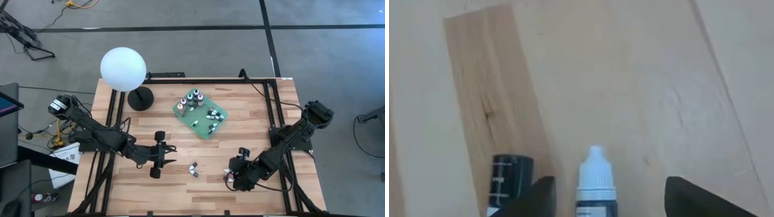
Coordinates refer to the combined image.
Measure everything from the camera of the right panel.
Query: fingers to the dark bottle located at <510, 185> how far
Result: around 59 millimeters
